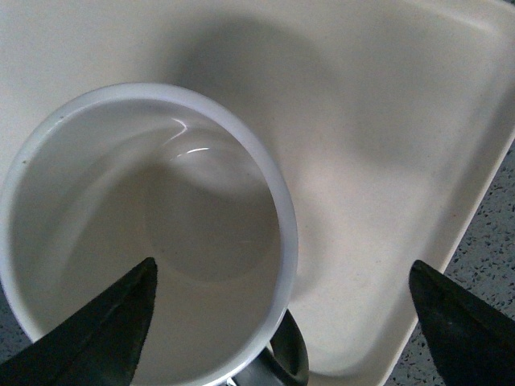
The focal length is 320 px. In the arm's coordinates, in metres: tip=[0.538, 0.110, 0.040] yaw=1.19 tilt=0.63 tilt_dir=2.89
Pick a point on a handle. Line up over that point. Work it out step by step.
Handle: at (285, 367)
Where the gripper would land: (282, 268)
Error right in the picture ≈ 0.001 m
Error up in the picture ≈ -0.036 m
Picture right, in the arm's axes = (cos(yaw), sin(yaw)) = (cos(1.19), sin(1.19)) = (0.372, 0.928)
Picture up, in the arm's axes = (-sin(yaw), cos(yaw)) = (-0.928, 0.372)
Move = error right * picture right + error up * picture up = 0.001 * (0.372, 0.928) + (-0.036) * (-0.928, 0.372) = (0.034, -0.012) m
New position = tip + move = (0.538, 0.110) + (0.034, -0.012) = (0.572, 0.098) m
Length of the move = sqrt(0.034^2 + (-0.012)^2) = 0.036 m
Lined up to begin with (within 0.02 m)? 0.036 >= 0.02, so no
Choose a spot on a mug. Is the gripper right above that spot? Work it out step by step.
Mug: at (138, 170)
Where the gripper would land: (282, 268)
Error right in the picture ≈ -0.072 m
Error up in the picture ≈ 0.040 m
Picture right, in the arm's axes = (cos(yaw), sin(yaw)) = (cos(1.19), sin(1.19)) = (0.372, 0.928)
Picture up, in the arm's axes = (-sin(yaw), cos(yaw)) = (-0.928, 0.372)
Move = error right * picture right + error up * picture up = -0.072 * (0.372, 0.928) + 0.040 * (-0.928, 0.372) = (-0.064, -0.052) m
New position = tip + move = (0.538, 0.110) + (-0.064, -0.052) = (0.474, 0.058) m
Length of the move = sqrt((-0.064)^2 + (-0.052)^2) = 0.082 m
Lined up (within 0.02 m)? 0.082 >= 0.02, so no
